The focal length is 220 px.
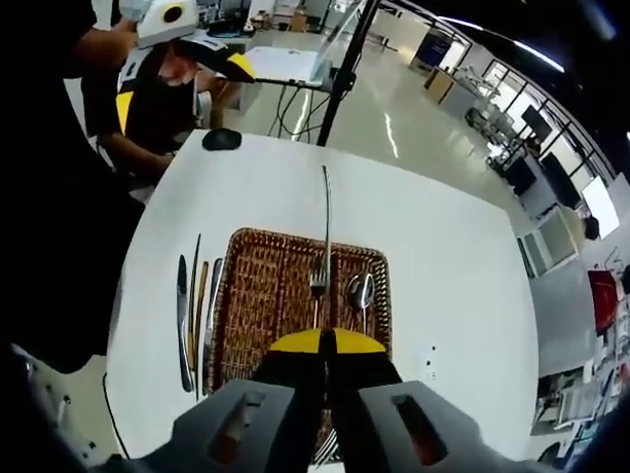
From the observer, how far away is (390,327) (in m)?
0.296

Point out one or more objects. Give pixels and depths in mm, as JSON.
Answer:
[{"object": "fork", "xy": [318, 284], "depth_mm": 351}, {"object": "counter", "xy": [446, 260], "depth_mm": 454}, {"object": "basket", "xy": [253, 301], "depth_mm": 318}]

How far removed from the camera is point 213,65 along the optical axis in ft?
0.603

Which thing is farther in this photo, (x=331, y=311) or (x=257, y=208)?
(x=257, y=208)

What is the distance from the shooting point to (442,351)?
342 mm

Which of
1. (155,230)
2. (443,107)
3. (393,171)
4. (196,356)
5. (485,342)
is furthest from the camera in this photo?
(443,107)

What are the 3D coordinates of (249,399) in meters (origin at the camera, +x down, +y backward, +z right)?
(0.052, -0.053, -0.022)

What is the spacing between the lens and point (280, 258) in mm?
361

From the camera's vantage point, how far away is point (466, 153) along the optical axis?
274.2cm

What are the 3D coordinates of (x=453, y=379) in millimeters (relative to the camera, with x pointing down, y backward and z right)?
(305, -312, 287)

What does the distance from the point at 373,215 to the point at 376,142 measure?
6.557 feet

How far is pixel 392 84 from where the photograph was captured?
3369 millimetres

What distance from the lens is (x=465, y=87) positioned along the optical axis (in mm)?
2903

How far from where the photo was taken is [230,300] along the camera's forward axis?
306mm

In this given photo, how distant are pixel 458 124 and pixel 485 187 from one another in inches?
76.19

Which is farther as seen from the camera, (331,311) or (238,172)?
(238,172)

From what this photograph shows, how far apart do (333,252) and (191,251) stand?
24.7cm

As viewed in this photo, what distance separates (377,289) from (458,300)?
0.240 metres
